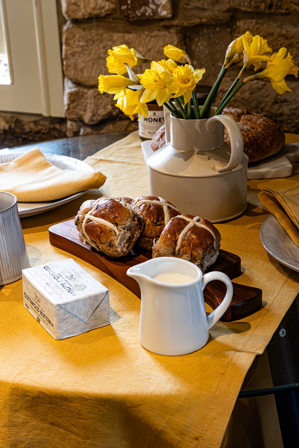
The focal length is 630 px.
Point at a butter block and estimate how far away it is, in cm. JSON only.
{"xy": [65, 298], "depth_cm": 74.3}
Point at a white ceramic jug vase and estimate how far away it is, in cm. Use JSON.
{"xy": [200, 167], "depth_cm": 96.9}
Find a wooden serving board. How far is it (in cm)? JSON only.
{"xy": [140, 255], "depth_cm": 88.0}
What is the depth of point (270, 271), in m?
0.88
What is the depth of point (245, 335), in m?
0.76
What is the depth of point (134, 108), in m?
0.91
